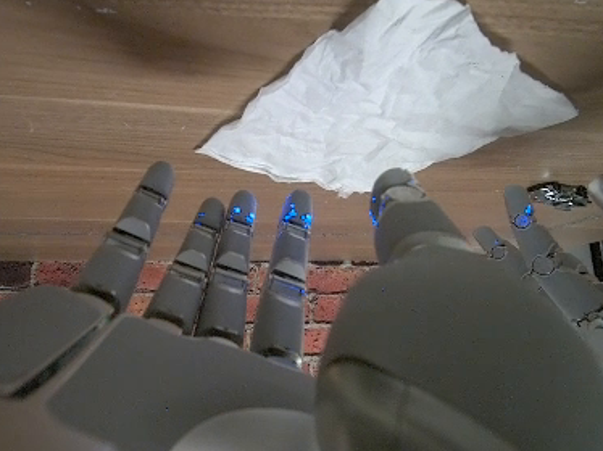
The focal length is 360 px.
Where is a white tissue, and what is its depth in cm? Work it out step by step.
Location: (402, 91)
Endpoints: (201, 152), (496, 47)
Apparent size = √((496 − 201)² + (152 − 47)²) = 313 px
Physical size ≈ 19.9 cm
Distance = focal length × physical size ÷ apparent size = 360 × 19.9 ÷ 313 = 22.9 cm
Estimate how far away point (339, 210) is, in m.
0.478
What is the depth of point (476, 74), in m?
0.207
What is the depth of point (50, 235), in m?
0.567
